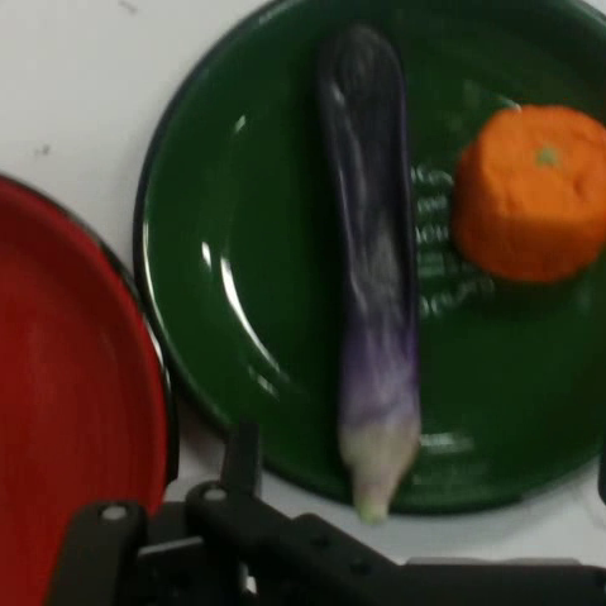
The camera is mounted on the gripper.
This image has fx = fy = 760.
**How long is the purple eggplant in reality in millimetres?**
193

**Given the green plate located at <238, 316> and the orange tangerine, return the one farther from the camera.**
green plate

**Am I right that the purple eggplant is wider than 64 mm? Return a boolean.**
false

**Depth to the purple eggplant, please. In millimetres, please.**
286

